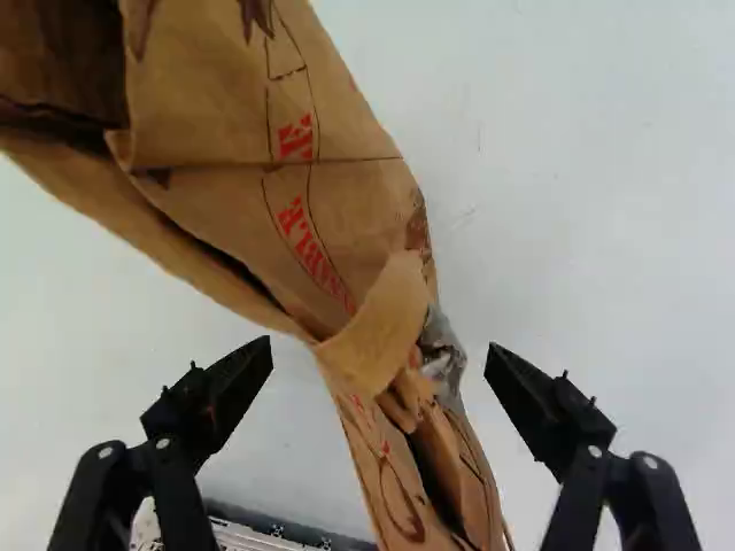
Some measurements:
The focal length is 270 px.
Along the camera's viewing axis, point (218, 505) is 50.9 cm out.
The vector from point (218, 505) to point (167, 346) has a length of 36.2 cm.
Between point (688, 286) and point (442, 35), the one lying at greater depth is point (688, 286).
The distance of point (142, 333) from point (688, 286) is about 79.1 cm.
From where the picture was taken, point (167, 346) is about 37.1 cm away.
The distance from the camera to point (640, 317) is 41.6 cm.
